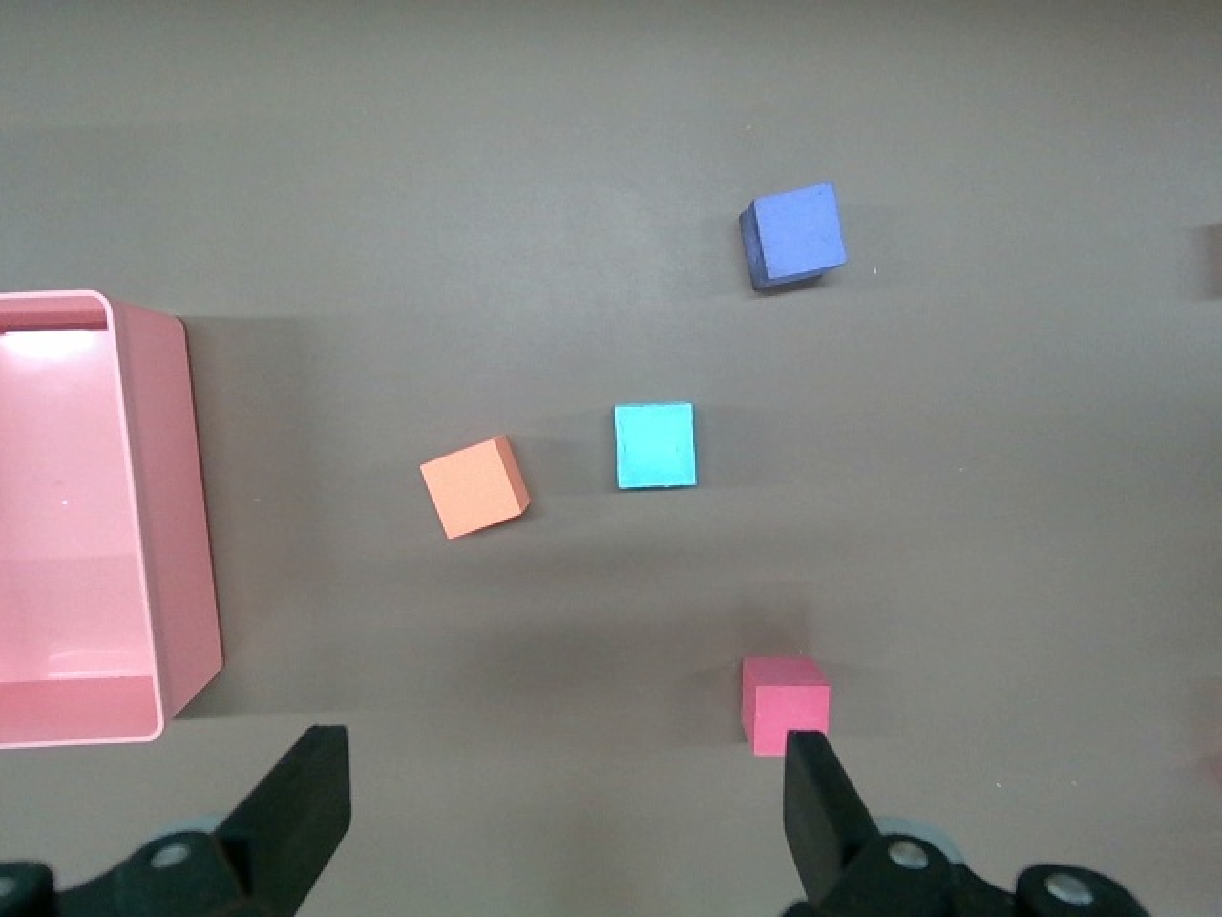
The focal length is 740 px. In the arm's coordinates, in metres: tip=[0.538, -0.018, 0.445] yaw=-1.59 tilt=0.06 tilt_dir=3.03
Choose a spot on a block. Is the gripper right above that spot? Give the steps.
Block: pixel (478, 488)
Going straight down, the gripper lands at: (607, 461)
Error right in the picture ≈ -0.096 m
Error up in the picture ≈ -0.010 m
Picture right, in the arm's axes = (cos(yaw), sin(yaw)) = (cos(-1.59), sin(-1.59)) = (-0.019, -1.000)
Picture up, in the arm's axes = (-sin(yaw), cos(yaw)) = (1.000, -0.019)
Move = error right × picture right + error up × picture up = -0.096 × (-0.019, -1.000) + (-0.010) × (1.000, -0.019) = (-0.008, 0.096) m
New position = tip + move = (0.538, -0.018) + (-0.008, 0.096) = (0.530, 0.078) m
Length of the move = √((-0.008)² + 0.096²) = 0.096 m
Lined up (within 0.02 m)? 0.096 ≥ 0.02, so no
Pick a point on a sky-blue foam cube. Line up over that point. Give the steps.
Sky-blue foam cube: pixel (655, 434)
Going straight down, the gripper lands at: (607, 461)
Error right in the picture ≈ 0.037 m
Error up in the picture ≈ 0.028 m
Picture right, in the arm's axes = (cos(yaw), sin(yaw)) = (cos(-1.59), sin(-1.59)) = (-0.019, -1.000)
Picture up, in the arm's axes = (-sin(yaw), cos(yaw)) = (1.000, -0.019)
Move = error right × picture right + error up × picture up = 0.037 × (-0.019, -1.000) + 0.028 × (1.000, -0.019) = (0.027, -0.038) m
New position = tip + move = (0.538, -0.018) + (0.027, -0.038) = (0.565, -0.056) m
Length of the move = √(0.027² + (-0.038)²) = 0.047 m
Already lined up (within 0.02 m)? 0.047 ≥ 0.02, so no
